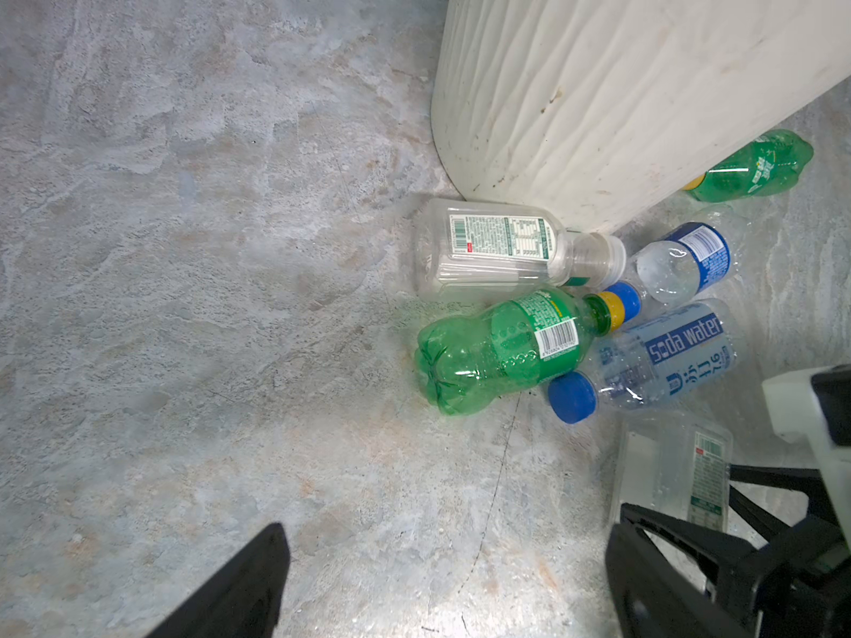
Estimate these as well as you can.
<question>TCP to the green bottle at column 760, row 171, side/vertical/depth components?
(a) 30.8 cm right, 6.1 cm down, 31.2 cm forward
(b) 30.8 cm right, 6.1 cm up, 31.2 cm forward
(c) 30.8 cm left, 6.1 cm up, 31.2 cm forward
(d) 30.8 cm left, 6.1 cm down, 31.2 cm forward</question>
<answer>b</answer>
